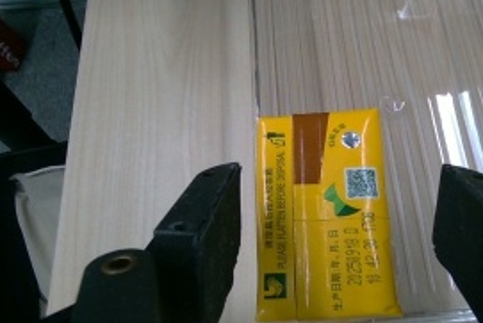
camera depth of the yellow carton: 4.4 inches
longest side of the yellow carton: 2.4 inches
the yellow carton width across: 1.5 inches
